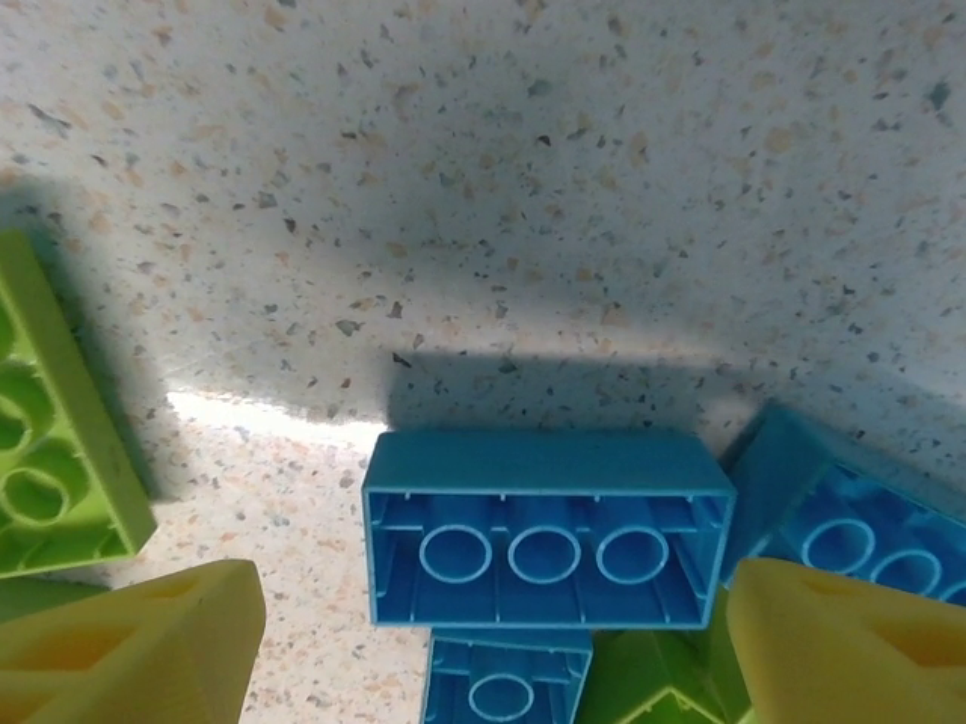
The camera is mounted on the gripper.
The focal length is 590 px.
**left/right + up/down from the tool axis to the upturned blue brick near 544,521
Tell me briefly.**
0.9cm right and 0.2cm up in the end effector's frame.

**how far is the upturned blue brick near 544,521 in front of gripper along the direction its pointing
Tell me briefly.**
Around 1.4cm to go.

